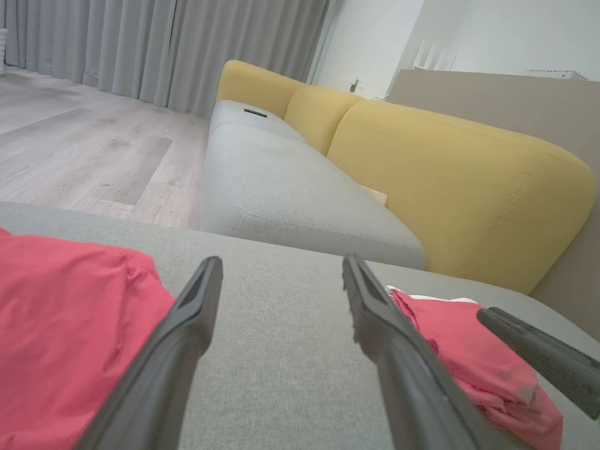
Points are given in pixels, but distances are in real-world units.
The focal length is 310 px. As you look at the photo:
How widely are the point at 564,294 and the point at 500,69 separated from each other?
117.6cm

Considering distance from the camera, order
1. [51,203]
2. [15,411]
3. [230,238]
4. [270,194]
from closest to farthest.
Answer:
[15,411] → [230,238] → [270,194] → [51,203]

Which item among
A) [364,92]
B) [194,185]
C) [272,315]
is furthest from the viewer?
[364,92]

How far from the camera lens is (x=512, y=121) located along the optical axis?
3.638 feet

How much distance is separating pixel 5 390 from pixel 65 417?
3.5 cm

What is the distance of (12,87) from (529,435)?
3.20 metres

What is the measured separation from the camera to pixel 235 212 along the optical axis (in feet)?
2.17

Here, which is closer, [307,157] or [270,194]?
[270,194]

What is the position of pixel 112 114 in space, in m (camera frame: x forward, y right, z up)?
(2.338, -1.481, 0.883)

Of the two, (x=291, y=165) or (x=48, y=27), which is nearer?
(x=291, y=165)

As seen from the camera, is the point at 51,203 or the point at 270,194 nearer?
the point at 270,194

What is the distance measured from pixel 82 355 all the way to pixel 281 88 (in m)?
2.83

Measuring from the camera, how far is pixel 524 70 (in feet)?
4.55

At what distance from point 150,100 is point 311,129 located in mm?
2197

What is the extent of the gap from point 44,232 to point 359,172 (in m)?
1.20

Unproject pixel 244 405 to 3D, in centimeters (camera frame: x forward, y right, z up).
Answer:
(21.0, -3.9, -13.0)

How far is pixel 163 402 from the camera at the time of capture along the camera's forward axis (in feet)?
0.20

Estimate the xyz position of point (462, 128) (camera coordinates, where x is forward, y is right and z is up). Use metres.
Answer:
(0.942, 0.481, 0.287)

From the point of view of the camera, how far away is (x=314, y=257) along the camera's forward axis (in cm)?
46.2

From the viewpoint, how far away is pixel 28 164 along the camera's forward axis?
45.99 inches

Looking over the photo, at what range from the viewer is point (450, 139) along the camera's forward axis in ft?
3.10

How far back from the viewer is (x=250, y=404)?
0.693 ft

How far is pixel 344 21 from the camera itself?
2.80m
